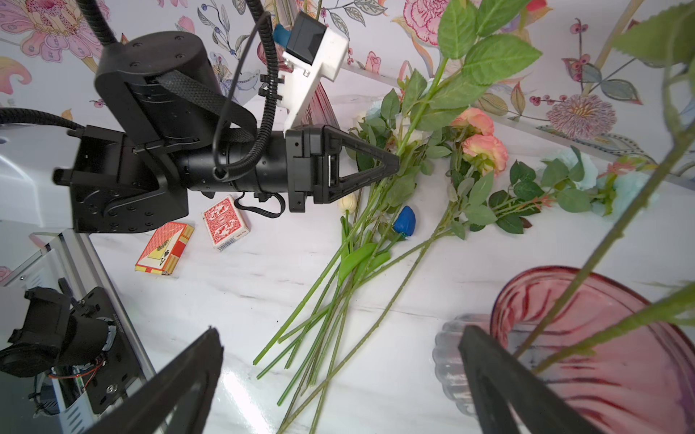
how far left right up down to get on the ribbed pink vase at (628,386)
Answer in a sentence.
In the plane normal to the approach direction, the tool must move to align with the ribbed pink vase at (628,386) by 16.9cm to the right and 6.4cm down.
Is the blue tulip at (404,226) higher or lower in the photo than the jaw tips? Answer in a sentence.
The blue tulip at (404,226) is higher in the photo.
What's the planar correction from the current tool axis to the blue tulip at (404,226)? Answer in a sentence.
The sideways and vertical offset from the gripper's axis to the blue tulip at (404,226) is 10.0cm to the right and 11.0cm down.
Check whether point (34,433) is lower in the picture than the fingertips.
Yes.
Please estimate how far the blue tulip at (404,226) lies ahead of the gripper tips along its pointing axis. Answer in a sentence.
The forward distance from the fingertips along the gripper's pointing direction to the blue tulip at (404,226) is 27.3cm.
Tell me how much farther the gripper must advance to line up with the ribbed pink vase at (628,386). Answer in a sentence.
The ribbed pink vase at (628,386) lies ahead of the gripper tips, along the gripper axis, by 2.3cm.
